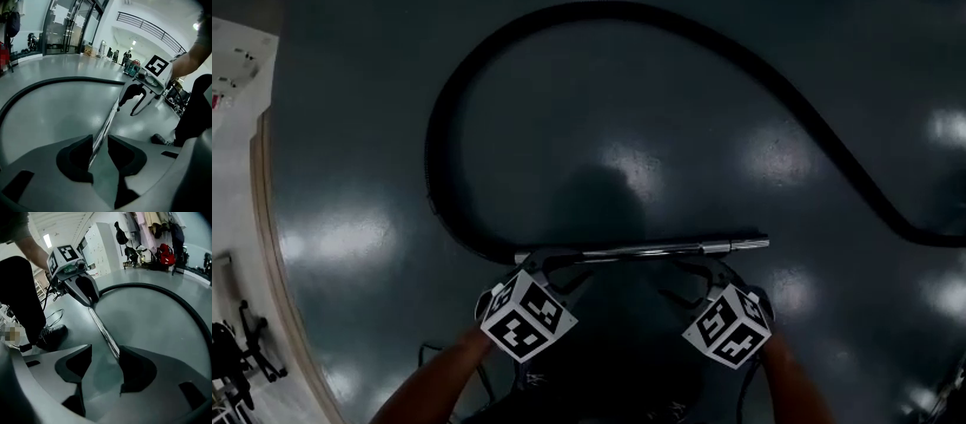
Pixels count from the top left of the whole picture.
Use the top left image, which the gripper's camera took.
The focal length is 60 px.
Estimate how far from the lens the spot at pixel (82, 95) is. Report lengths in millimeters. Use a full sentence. The spot at pixel (82, 95) is at a depth of 399 mm.
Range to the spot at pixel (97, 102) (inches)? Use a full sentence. Relative to the camera, the spot at pixel (97, 102) sits at a depth of 16 in.
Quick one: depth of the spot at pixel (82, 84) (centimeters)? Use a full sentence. The range from the camera to the spot at pixel (82, 84) is 50 cm.
